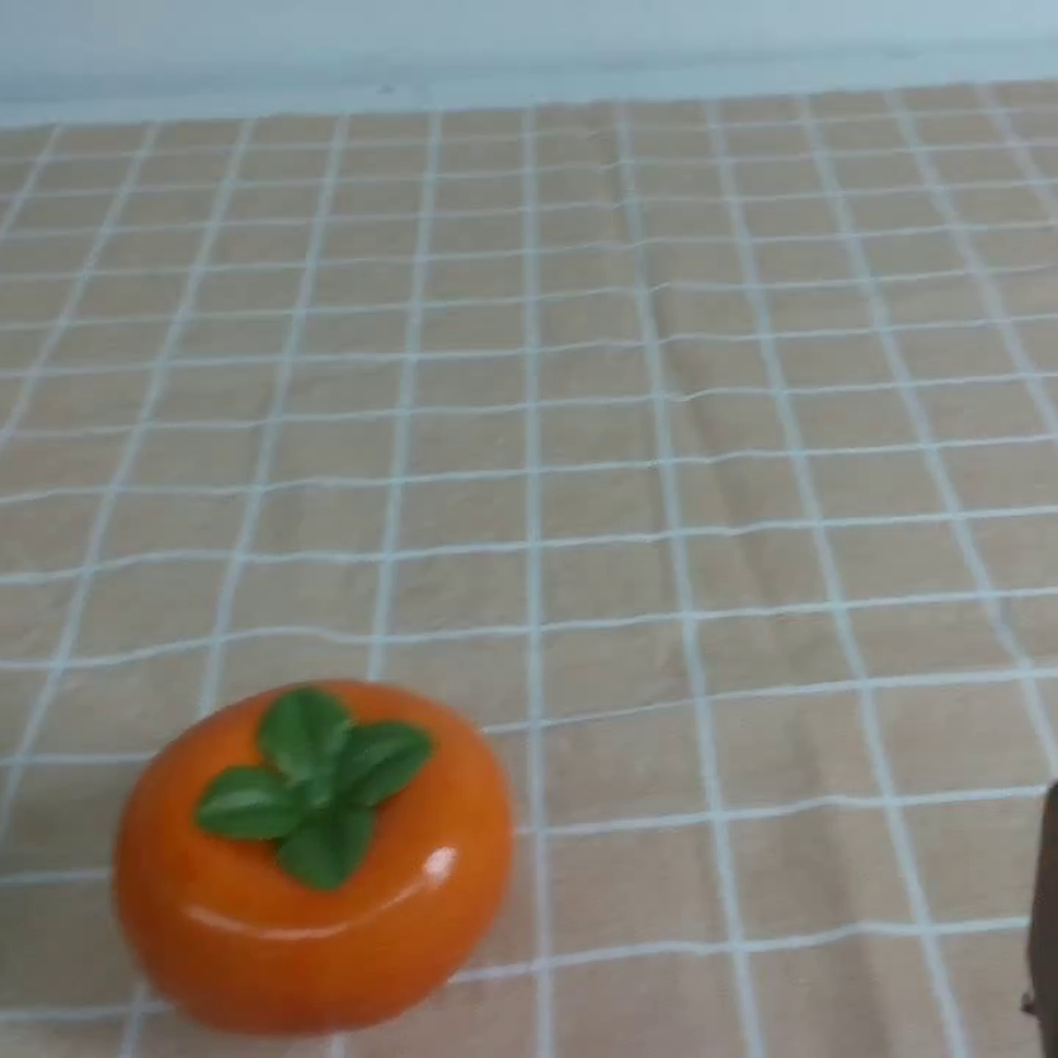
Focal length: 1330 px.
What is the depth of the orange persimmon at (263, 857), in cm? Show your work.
Real size ~ 8.4 cm
Endpoints: (115, 857), (509, 857)
Size in the image = 509 - 115 = 394 px
Depth = focal length * real size / size in the image = 1330 * 8.4 / 394 = 28.4 cm
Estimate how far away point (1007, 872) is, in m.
0.34
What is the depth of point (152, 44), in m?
0.71
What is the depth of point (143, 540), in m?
0.44
